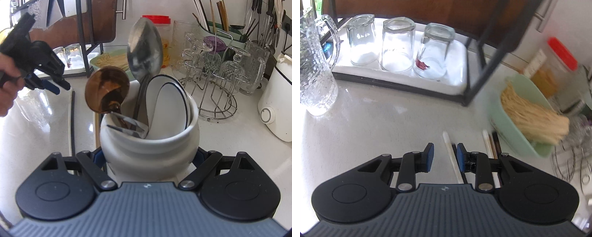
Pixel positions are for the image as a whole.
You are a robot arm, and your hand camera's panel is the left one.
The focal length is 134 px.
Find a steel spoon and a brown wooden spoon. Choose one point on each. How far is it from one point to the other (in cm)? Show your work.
Steel spoon: pixel (145, 53), depth ≈ 8.7 cm
Brown wooden spoon: pixel (107, 91), depth ≈ 7.1 cm
Offset in the image plane ≈ 3.6 cm
Depth offset = 8.7 - 7.1 = 1.6 cm
Straight-line distance = sqrt(offset in the image plane^2 + depth offset^2) = sqrt(3.6^2 + 1.6^2) = 3.9 cm
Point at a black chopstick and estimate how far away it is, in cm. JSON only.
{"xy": [73, 120], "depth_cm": 24.0}
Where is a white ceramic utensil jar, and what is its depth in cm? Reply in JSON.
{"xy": [146, 146], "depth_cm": 6.9}
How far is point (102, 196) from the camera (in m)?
0.046
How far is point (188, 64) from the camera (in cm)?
26.5
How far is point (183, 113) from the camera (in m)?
0.082
